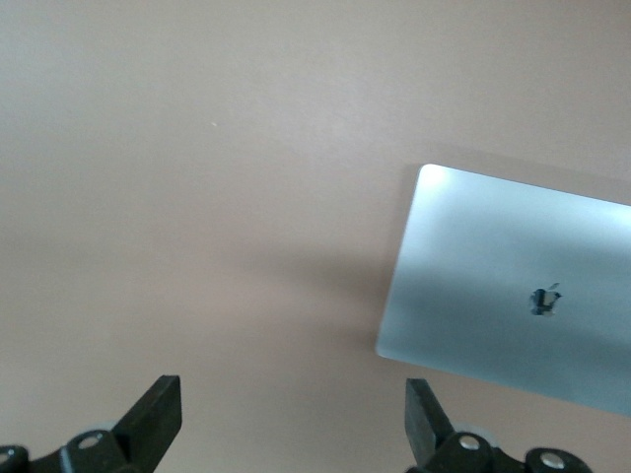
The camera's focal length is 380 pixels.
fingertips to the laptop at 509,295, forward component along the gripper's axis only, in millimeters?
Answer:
Around 226 millimeters to go.
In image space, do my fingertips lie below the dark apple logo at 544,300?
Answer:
Yes.
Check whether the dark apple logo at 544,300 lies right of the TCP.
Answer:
yes
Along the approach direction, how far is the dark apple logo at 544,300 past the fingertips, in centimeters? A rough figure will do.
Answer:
22 centimeters more.
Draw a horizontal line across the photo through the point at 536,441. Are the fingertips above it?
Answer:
Yes.
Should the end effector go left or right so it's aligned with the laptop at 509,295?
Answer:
Right, judging by the image.
